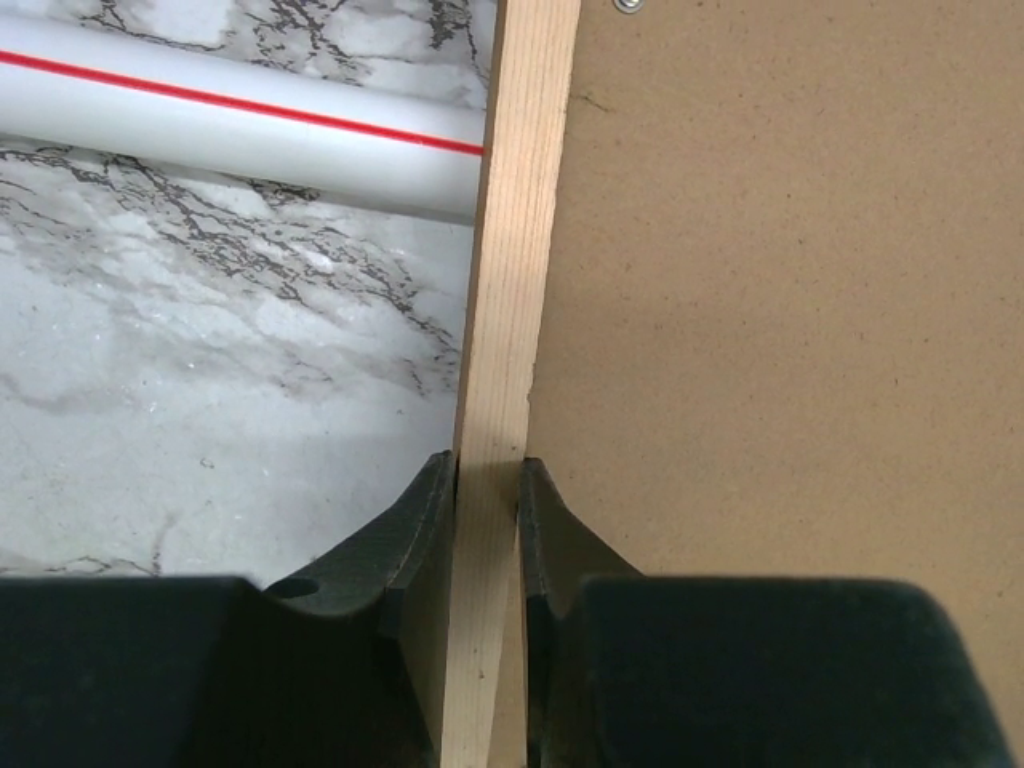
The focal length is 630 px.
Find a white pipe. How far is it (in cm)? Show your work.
Location: (90, 88)
Opposite edges: (225, 172), (247, 64)
Size in the image = sqrt((247 - 225)^2 + (172 - 64)^2) = 110 px
Real size ≈ 2.5 cm
Distance from the camera = focal length * real size / size in the image = 630 * 2.5 / 110 = 14.3 cm
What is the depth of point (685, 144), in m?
0.15
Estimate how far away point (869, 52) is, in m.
0.16
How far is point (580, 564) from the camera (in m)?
0.08
